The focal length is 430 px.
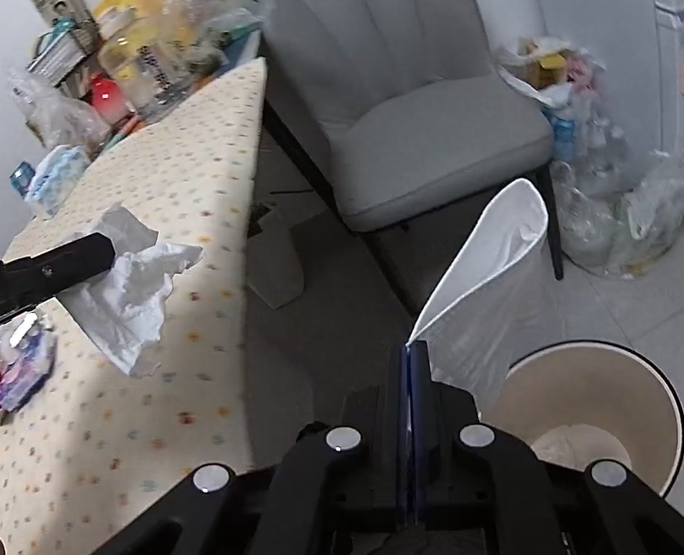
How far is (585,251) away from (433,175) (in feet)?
1.438

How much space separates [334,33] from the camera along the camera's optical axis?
0.881 metres

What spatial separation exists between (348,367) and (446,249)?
42.4 centimetres

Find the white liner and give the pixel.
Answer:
[494, 268]

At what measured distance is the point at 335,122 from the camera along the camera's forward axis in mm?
963

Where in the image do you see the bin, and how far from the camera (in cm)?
(595, 411), 53.1 cm

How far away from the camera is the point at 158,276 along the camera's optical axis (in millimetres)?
195

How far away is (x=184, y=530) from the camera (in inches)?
2.28

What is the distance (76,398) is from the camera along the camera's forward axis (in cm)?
26.0

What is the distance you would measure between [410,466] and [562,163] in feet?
2.989

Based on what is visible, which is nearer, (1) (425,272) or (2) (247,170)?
(2) (247,170)

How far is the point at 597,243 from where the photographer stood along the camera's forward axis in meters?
0.828

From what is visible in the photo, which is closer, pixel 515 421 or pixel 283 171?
pixel 515 421

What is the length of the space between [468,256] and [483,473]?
87mm

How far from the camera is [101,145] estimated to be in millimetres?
757

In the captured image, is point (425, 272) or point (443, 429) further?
point (425, 272)

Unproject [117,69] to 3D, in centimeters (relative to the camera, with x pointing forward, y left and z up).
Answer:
(59.9, 40.1, 34.0)

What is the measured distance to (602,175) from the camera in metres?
0.883

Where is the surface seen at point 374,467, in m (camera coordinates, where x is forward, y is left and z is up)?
(0.077, -0.005, -0.037)
